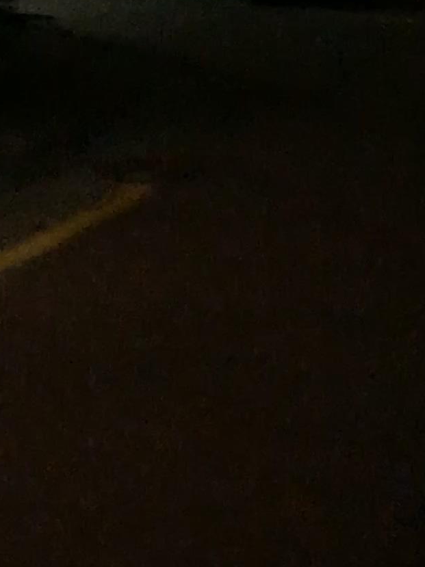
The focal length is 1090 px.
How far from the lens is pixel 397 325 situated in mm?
4181

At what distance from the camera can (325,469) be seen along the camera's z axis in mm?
3128

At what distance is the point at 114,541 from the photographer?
2.77 meters

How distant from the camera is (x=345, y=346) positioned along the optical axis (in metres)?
3.99

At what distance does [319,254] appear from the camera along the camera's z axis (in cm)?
499

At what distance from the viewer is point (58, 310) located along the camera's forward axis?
14.2ft

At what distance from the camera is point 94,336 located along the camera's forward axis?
408 centimetres

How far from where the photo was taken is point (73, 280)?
15.4 ft

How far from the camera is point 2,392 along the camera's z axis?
11.8 feet
